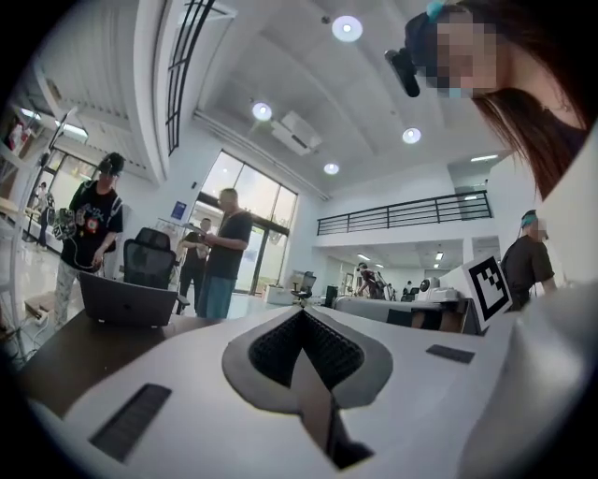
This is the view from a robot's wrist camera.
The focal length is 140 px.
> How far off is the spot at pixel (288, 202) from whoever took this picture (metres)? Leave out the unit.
5.541
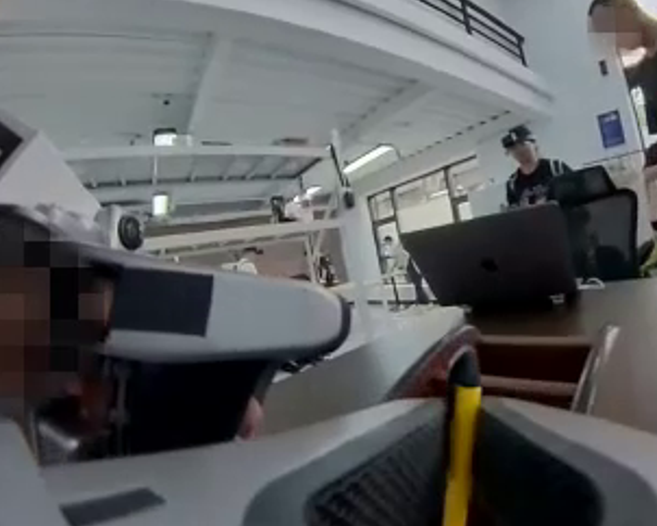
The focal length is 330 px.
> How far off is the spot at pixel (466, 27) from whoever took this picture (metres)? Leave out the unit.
2.776
